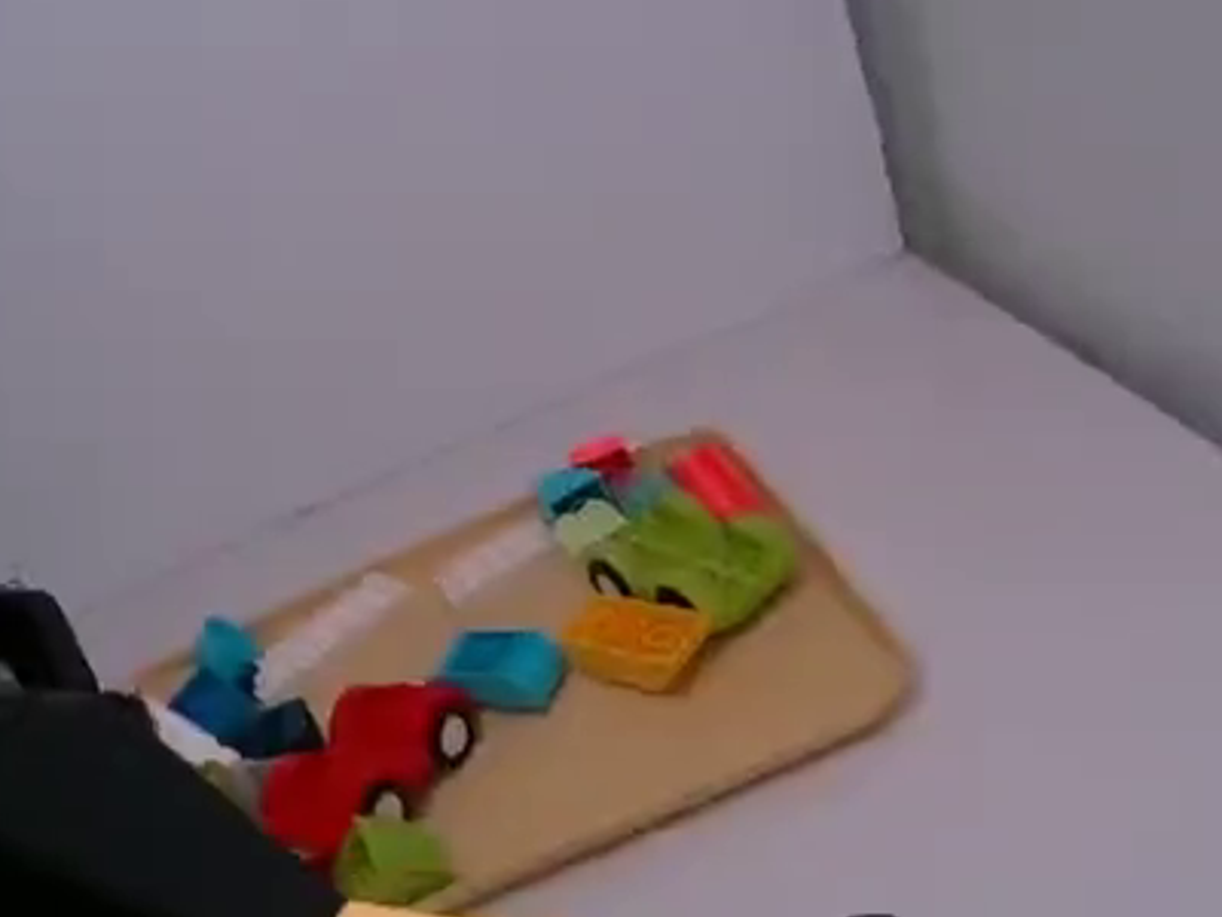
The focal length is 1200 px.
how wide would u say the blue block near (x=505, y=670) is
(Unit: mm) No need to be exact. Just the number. 36
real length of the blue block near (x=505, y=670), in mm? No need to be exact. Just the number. 59
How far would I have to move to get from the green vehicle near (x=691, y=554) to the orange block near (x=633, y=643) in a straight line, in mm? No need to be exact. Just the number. 56
